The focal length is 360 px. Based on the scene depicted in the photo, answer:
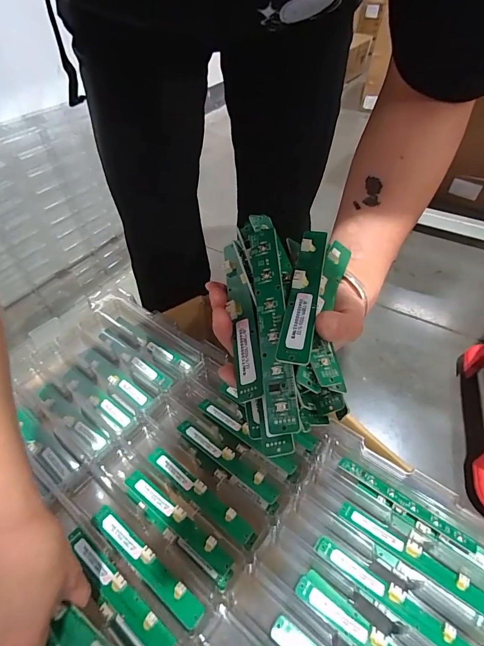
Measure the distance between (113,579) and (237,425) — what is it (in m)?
0.189

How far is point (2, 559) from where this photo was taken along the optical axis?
0.248 metres

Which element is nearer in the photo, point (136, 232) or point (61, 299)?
point (136, 232)

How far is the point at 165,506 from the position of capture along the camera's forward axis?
369 millimetres

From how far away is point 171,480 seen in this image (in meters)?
0.391

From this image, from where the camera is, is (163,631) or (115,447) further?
(115,447)

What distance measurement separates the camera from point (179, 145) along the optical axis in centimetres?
50.3

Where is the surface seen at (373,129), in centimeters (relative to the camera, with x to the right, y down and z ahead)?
(11.5, -16.9, 31.7)

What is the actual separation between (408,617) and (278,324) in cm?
28.6

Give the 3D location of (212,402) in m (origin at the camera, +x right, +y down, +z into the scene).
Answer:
(-0.038, 0.101, 0.459)

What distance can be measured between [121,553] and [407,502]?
0.937 ft

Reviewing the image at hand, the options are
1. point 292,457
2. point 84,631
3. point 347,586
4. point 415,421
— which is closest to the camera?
point 84,631

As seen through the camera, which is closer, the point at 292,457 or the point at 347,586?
the point at 347,586

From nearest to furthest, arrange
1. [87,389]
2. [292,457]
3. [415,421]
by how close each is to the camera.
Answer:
[292,457]
[87,389]
[415,421]

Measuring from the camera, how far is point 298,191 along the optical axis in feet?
1.792

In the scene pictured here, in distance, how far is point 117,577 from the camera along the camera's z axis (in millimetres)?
323

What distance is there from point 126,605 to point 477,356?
2.669ft

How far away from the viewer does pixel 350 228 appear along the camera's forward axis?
12.27 inches

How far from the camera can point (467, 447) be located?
28.62 inches

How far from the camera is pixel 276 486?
15.31 inches

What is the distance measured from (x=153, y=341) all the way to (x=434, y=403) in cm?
65.3

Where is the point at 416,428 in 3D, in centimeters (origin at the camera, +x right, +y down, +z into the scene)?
(38.3, 23.2, 79.2)

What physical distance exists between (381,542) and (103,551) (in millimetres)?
265
